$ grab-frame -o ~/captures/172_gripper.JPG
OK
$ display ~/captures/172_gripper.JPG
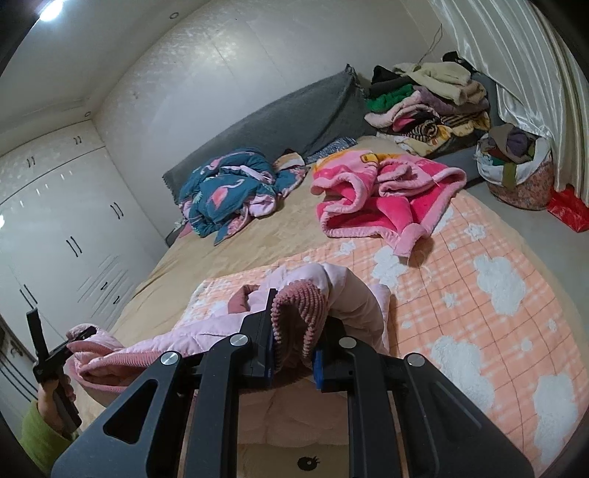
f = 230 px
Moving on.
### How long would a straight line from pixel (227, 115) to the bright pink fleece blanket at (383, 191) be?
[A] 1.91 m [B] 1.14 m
A

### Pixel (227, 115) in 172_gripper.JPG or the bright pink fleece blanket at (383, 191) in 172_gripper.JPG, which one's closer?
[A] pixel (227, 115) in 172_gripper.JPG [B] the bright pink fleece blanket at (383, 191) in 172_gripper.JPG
B

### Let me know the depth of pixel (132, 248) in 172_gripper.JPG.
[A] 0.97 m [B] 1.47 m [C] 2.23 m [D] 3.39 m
C

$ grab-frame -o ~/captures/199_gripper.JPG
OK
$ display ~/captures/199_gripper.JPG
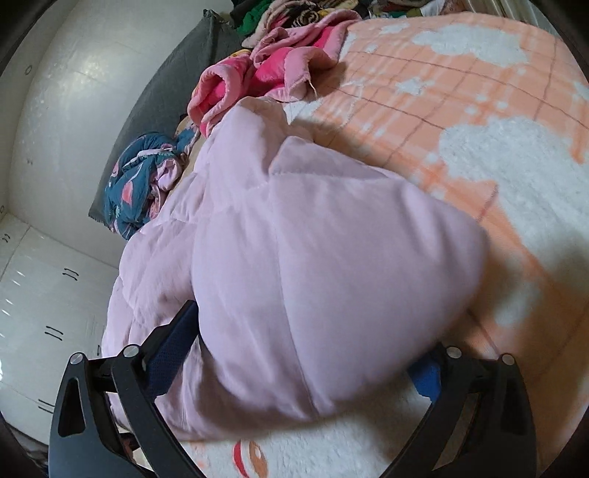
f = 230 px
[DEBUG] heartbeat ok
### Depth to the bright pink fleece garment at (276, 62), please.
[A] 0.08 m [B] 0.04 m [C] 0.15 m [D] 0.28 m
D

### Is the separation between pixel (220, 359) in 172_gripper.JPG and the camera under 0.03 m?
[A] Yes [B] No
B

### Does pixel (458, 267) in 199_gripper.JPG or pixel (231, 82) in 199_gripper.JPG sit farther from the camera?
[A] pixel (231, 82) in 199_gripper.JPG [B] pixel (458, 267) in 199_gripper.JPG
A

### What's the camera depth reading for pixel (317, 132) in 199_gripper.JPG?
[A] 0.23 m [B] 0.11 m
A

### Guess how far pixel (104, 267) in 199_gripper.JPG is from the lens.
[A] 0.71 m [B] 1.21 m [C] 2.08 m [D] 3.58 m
C

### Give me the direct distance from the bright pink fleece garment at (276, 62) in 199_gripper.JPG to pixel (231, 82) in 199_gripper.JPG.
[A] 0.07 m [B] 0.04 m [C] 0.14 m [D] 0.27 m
C

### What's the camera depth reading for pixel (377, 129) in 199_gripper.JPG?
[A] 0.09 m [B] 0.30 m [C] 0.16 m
C

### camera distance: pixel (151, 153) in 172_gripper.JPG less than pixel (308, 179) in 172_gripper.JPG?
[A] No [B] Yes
A

